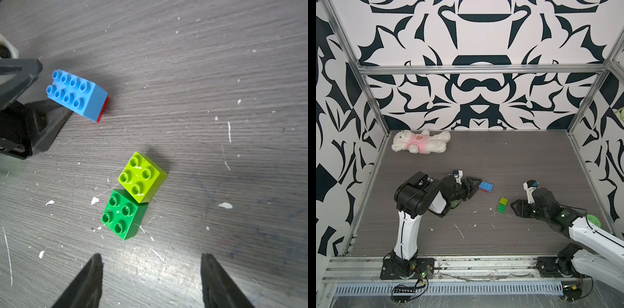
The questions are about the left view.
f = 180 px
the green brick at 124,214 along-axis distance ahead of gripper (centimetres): 6
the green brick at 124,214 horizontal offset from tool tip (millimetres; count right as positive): -31
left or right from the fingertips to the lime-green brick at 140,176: left
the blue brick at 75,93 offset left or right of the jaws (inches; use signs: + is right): -3
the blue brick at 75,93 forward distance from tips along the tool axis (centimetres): 13
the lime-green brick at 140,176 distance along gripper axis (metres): 0.07
